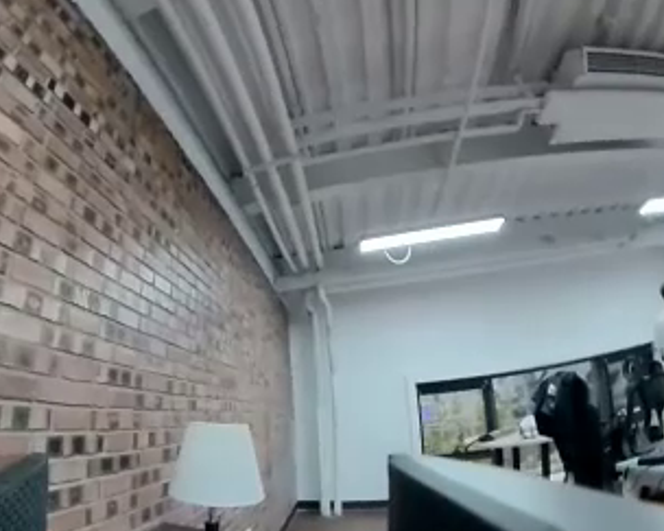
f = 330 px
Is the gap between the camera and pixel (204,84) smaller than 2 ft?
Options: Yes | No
No
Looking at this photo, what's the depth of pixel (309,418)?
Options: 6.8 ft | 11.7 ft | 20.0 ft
11.7 ft
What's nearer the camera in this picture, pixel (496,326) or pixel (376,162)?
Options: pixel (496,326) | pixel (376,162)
pixel (376,162)
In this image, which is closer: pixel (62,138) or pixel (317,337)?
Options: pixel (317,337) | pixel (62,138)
pixel (62,138)
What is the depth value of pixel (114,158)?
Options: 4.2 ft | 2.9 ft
2.9 ft
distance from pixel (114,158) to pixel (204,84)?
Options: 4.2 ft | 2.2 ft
2.2 ft
